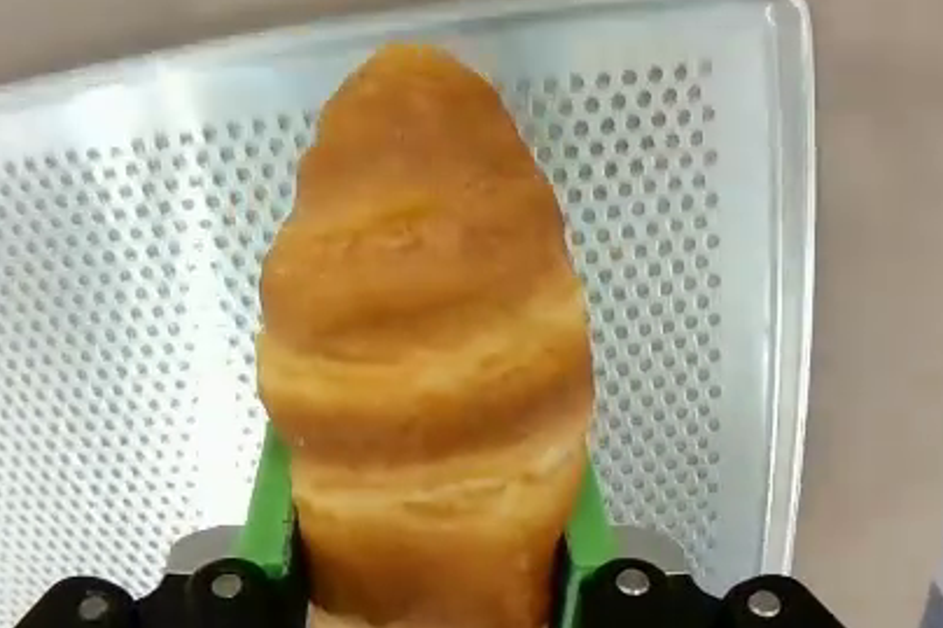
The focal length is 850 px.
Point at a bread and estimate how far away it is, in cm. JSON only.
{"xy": [425, 374], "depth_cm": 10.7}
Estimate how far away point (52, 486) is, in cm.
30.7
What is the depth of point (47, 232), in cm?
27.1
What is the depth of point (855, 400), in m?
0.286
